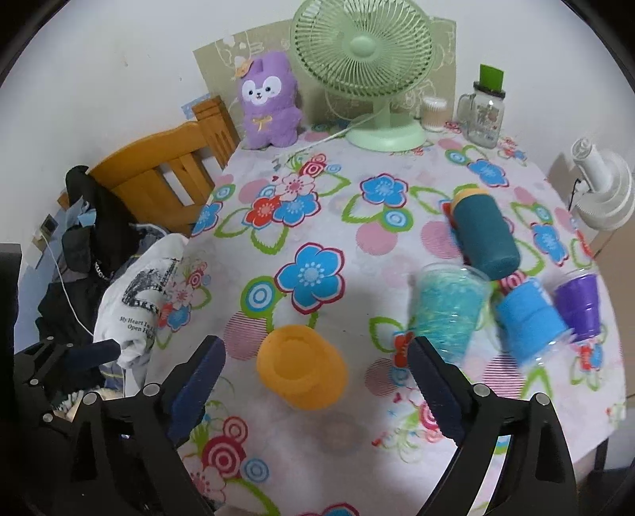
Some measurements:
Query: Can you tell if the wooden chair at <151, 190> is closer to the camera than the green fan at <369, 76>?
Result: No
Query: Which is the far one, the floral tablecloth at <318, 222> or the upside-down teal cup at <453, 308>? Reply in plain English.
Result: The floral tablecloth, by depth.
Query: How far into the scene is the point at <337, 98>, counting from the camera, in centimeters? A rough figure will do. Reply in plain English.
Result: It's roughly 47 centimetres from the lens.
Query: Quick check: how far is the floral tablecloth at <318, 222> from the upside-down teal cup at <453, 308>, in centimeters? A rough figure will do. Reply in plain English.
Result: That's roughly 22 centimetres.
Query: Which would the camera see as farther away: the orange cup at <302, 367> or the dark teal bottle at <482, 234>? Reply in plain English.
Result: I think the dark teal bottle.
Query: From the camera's point of view, how much farther is the point at <117, 172> than the point at <481, 357>, in centimeters? A rough figure will do. Reply in plain English.
Result: The point at <117, 172> is farther by 36 centimetres.
Query: Depth of the point at <472, 329> from the viewer, in centimeters? A rough figure will do. Reply in plain English.
Result: Around 18 centimetres.
Query: Tell me: the point at <366, 237> or the point at <308, 420>, which is nearer the camera? Reply in plain English.
Result: It's the point at <308, 420>.
